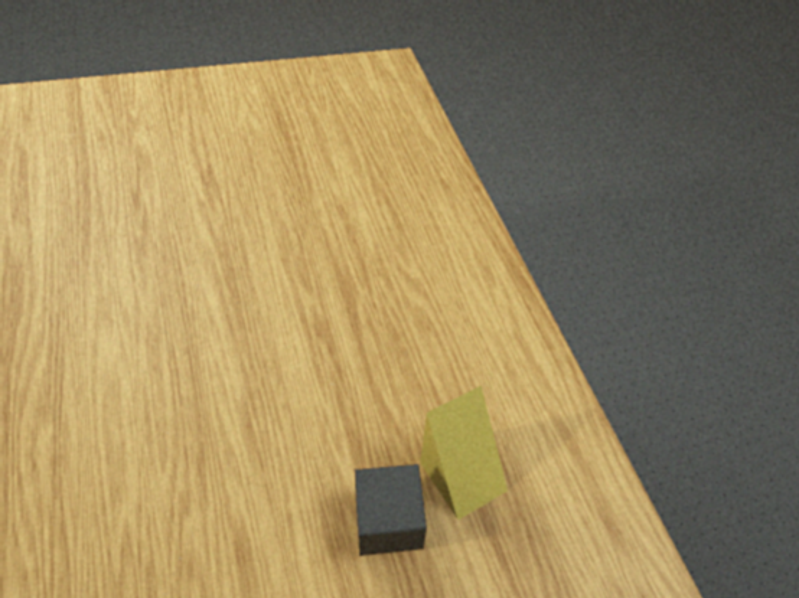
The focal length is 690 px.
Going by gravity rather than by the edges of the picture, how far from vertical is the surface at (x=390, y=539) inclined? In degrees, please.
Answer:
1
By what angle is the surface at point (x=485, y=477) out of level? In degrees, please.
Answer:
55
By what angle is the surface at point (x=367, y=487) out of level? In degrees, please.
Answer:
0
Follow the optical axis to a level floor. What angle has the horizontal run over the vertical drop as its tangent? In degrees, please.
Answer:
40
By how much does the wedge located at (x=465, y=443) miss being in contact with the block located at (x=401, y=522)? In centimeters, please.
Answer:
1.2
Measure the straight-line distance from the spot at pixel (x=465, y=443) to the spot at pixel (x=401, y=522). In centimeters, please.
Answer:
6.8
